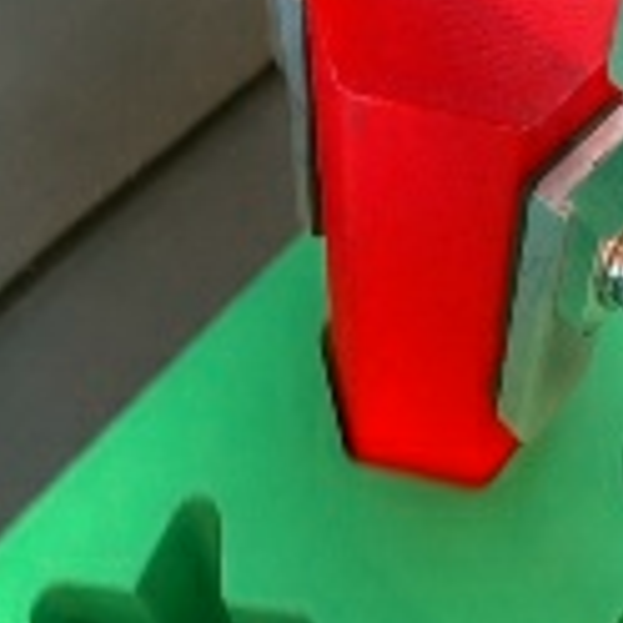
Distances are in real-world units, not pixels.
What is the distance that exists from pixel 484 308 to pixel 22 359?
0.580 ft

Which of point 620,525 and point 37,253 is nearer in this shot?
point 620,525

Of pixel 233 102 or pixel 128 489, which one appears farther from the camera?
pixel 233 102

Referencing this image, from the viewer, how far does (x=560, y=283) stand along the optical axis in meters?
0.11

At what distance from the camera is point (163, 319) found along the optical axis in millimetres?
253

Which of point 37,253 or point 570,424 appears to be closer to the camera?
point 570,424

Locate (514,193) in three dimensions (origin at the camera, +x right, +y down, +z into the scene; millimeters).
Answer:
(28, -12, 107)

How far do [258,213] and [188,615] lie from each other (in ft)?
0.41

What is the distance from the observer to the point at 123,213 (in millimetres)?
280

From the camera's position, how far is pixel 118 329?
25.4cm

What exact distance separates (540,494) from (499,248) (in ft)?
0.16

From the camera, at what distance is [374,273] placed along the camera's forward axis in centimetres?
12.4

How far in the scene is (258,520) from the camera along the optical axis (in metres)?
0.15

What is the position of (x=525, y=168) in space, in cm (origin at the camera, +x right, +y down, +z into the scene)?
(2.8, -1.4, 10.5)

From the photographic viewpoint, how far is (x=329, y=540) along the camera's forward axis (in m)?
0.15

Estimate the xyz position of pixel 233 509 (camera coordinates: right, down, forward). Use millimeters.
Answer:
(-15, 29, 155)

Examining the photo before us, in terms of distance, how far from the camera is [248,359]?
17.4cm

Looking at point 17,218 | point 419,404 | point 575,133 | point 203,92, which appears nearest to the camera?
point 575,133

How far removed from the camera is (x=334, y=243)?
0.13 m

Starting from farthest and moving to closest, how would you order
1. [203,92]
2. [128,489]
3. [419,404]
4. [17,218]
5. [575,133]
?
[203,92] → [17,218] → [128,489] → [419,404] → [575,133]

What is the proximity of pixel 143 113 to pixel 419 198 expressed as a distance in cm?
18.6
